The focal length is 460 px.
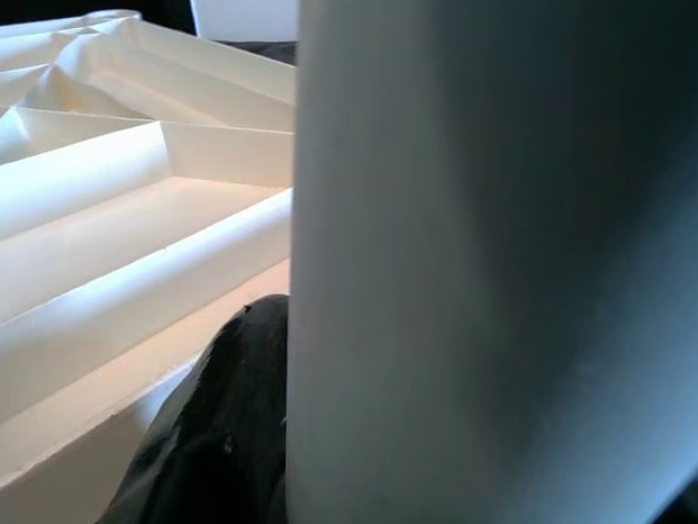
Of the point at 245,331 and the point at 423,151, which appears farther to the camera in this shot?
the point at 245,331

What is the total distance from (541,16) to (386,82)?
0.01m

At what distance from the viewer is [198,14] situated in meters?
0.51

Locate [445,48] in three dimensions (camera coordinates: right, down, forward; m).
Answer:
(0.010, -0.021, 0.044)

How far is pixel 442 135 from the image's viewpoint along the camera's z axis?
47 millimetres

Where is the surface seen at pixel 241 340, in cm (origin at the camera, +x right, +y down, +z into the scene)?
(-1.7, 1.2, 7.2)

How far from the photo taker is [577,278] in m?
0.05

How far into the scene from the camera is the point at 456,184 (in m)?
0.05

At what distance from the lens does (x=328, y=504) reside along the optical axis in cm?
6.1

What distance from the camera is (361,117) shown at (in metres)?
0.05

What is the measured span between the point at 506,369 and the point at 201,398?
0.04 m

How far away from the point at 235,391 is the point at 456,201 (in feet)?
0.13

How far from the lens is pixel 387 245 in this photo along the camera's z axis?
0.06m

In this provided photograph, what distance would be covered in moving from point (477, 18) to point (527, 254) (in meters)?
0.02

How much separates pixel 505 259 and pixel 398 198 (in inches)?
0.54

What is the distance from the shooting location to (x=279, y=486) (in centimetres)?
6.3

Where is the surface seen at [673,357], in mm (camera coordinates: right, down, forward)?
(37, 11, 52)

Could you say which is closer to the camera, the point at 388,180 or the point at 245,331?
the point at 388,180

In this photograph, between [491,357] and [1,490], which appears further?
[1,490]

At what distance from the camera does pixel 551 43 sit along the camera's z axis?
1.65 inches
